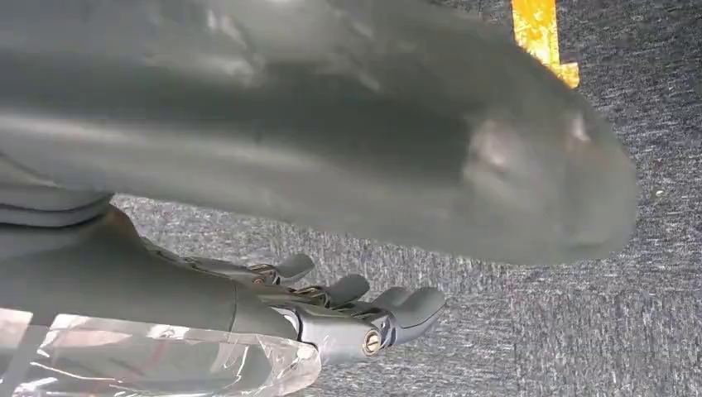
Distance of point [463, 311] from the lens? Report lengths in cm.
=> 63.0 cm
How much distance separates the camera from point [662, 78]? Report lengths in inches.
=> 19.7 in
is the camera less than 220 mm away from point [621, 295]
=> no
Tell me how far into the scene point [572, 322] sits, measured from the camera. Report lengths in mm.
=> 566 mm
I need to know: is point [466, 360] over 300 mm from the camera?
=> yes
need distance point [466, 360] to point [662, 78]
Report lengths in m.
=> 0.531 m
